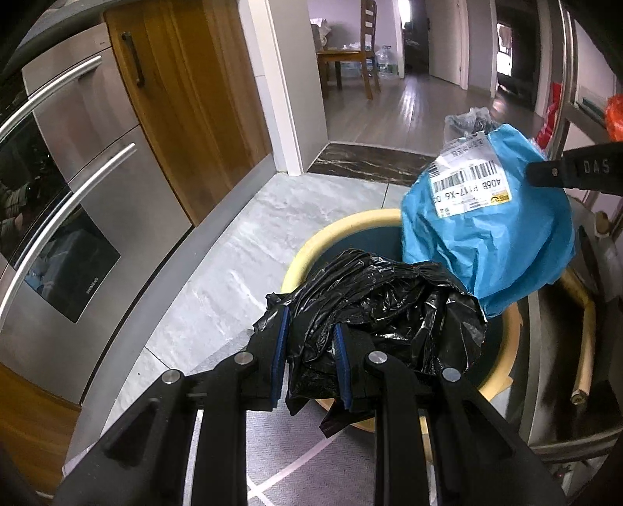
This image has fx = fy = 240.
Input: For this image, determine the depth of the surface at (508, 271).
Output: Estimated at 14.1 centimeters.
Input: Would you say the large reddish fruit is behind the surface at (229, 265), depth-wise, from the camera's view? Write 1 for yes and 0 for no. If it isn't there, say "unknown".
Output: unknown
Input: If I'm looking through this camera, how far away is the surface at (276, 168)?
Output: It's 89.1 centimeters away.
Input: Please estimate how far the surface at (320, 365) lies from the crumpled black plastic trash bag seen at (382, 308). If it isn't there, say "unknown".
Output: Close to 4.3 centimeters.
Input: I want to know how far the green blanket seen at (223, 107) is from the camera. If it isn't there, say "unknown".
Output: unknown
